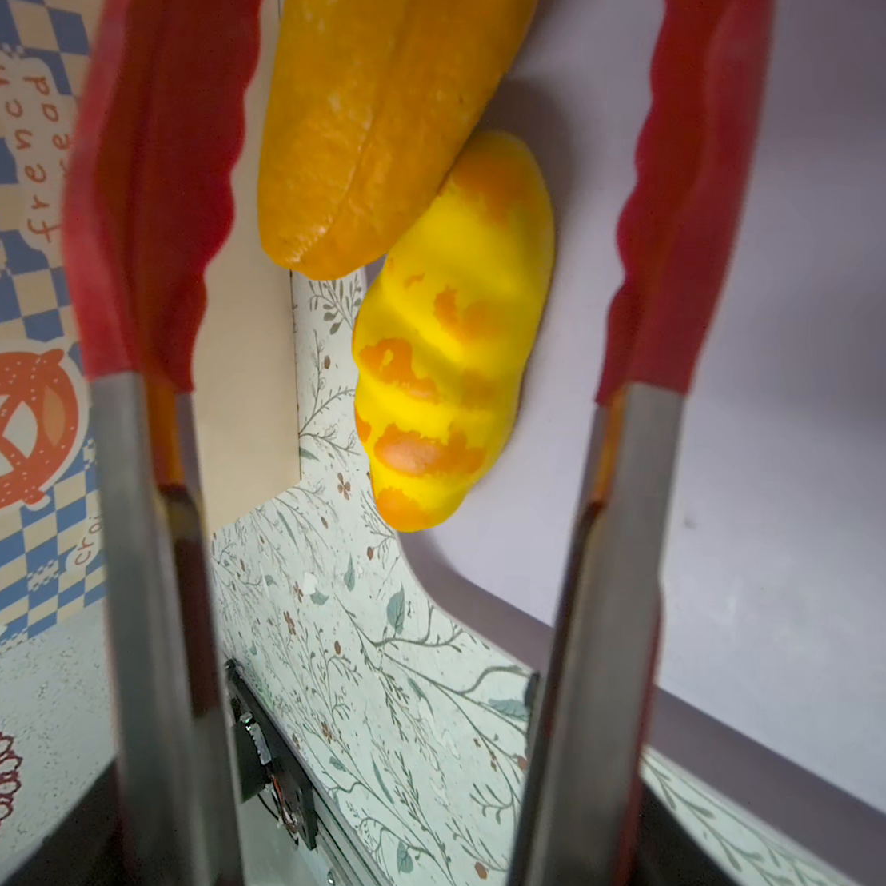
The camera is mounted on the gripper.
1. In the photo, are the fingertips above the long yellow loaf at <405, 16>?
No
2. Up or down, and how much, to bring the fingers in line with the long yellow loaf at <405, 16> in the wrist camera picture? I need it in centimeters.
Up by 10.4 cm
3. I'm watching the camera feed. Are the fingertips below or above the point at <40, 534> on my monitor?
Below
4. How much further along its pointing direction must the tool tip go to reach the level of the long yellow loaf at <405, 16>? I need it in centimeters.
7.3 cm
